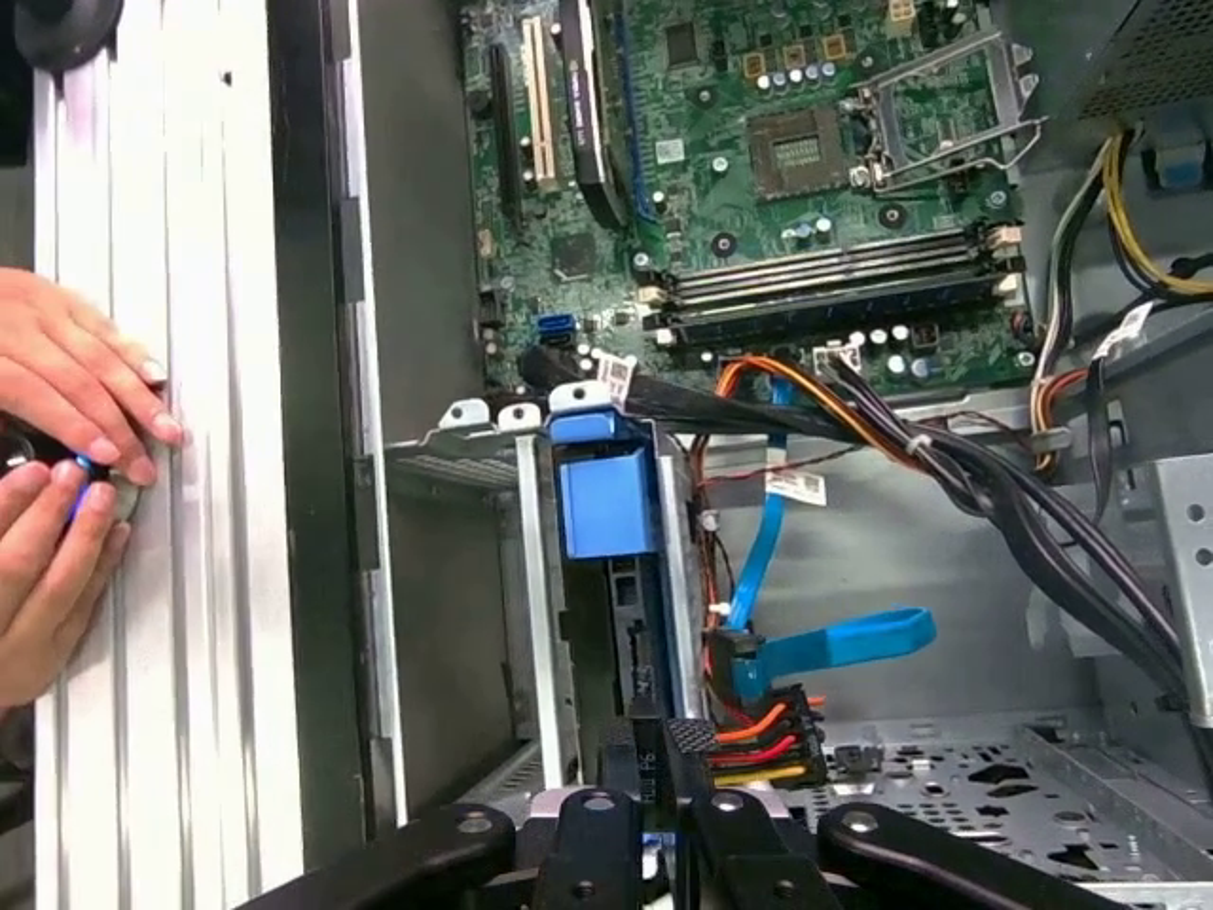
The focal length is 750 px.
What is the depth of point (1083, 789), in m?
0.24
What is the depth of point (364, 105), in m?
0.22
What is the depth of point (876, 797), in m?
0.27
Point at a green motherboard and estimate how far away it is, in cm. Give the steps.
Location: (734, 146)
Edge pixels: (474, 197), (1016, 197)
Apparent span = 1016 - 474 = 542 px
True span ≈ 25.2 cm
Distance from the camera = focal length · true span / apparent span = 750 · 25.2 / 542 = 34.9 cm
